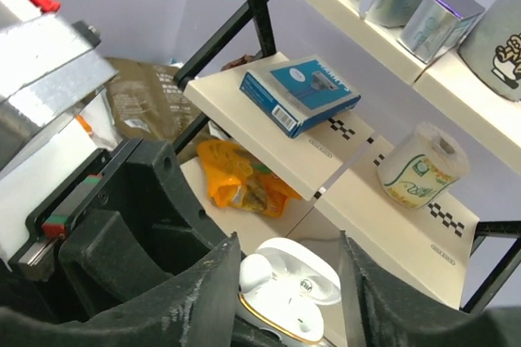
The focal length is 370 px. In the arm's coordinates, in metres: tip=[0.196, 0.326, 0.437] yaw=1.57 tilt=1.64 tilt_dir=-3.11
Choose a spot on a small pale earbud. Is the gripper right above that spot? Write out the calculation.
Small pale earbud: pixel (256, 269)
Where the gripper would land: (255, 287)
Error right in the picture: about -0.002 m
Error up in the picture: about 0.008 m
Picture right, in the arm's axes = (cos(yaw), sin(yaw)) = (cos(1.57), sin(1.57)) = (0.001, 1.000)
Picture up, in the arm's axes = (-sin(yaw), cos(yaw)) = (-1.000, 0.001)
Move = error right * picture right + error up * picture up = -0.002 * (0.001, 1.000) + 0.008 * (-1.000, 0.001) = (-0.008, -0.002) m
Goal = tip + move = (0.196, 0.326) + (-0.008, -0.002) = (0.188, 0.324) m
Length of the move = sqrt((-0.008)^2 + (-0.002)^2) = 0.008 m
Lined up (within 0.02 m)? 0.008 < 0.02, so yes
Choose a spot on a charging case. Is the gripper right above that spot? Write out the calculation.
Charging case: pixel (280, 307)
Where the gripper would land: (255, 287)
Error right in the picture: about 0.016 m
Error up in the picture: about -0.003 m
Picture right, in the arm's axes = (cos(yaw), sin(yaw)) = (cos(1.57), sin(1.57)) = (0.001, 1.000)
Picture up, in the arm's axes = (-sin(yaw), cos(yaw)) = (-1.000, 0.001)
Move = error right * picture right + error up * picture up = 0.016 * (0.001, 1.000) + (-0.003) * (-1.000, 0.001) = (0.003, 0.016) m
Goal = tip + move = (0.196, 0.326) + (0.003, 0.016) = (0.199, 0.342) m
Length of the move = sqrt(0.003^2 + 0.016^2) = 0.016 m
Lined up (within 0.02 m)? 0.016 < 0.02, so yes
